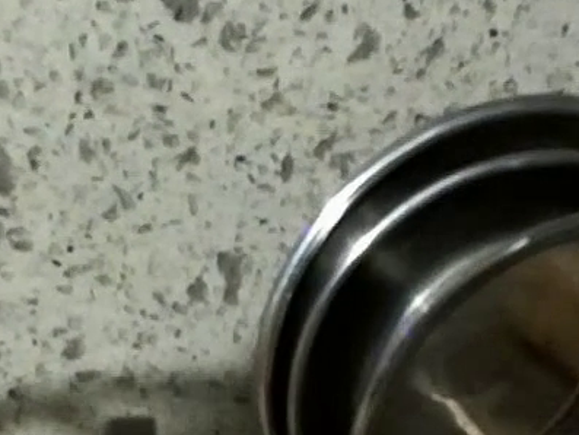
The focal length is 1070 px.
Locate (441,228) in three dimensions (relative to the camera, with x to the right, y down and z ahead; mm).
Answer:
(34, 3, 244)

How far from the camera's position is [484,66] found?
0.271 metres

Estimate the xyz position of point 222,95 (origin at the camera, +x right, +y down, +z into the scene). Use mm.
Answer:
(-16, -28, 258)

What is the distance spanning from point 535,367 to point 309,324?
0.247 feet

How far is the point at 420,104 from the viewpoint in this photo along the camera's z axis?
10.62 inches

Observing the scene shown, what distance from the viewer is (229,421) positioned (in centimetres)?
27.9

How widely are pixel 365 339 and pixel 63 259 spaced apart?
7.6cm

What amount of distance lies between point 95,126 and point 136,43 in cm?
2.1

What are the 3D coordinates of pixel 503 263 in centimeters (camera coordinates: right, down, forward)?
(4.5, 1.0, 23.0)

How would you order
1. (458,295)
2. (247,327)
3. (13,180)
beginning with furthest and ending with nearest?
(247,327)
(13,180)
(458,295)

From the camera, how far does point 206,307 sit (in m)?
0.270

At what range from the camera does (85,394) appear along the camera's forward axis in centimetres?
26.9

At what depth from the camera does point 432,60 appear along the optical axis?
267 mm

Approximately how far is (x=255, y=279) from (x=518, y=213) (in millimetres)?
68

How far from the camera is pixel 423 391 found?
0.940 feet

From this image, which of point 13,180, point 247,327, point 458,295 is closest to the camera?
point 458,295

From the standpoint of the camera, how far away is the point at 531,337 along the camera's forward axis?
290 millimetres

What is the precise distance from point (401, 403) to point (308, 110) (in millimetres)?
83

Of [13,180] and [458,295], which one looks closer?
[458,295]

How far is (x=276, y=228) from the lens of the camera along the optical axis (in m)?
0.269

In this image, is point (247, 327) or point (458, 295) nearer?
point (458, 295)

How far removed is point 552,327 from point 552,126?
58 mm
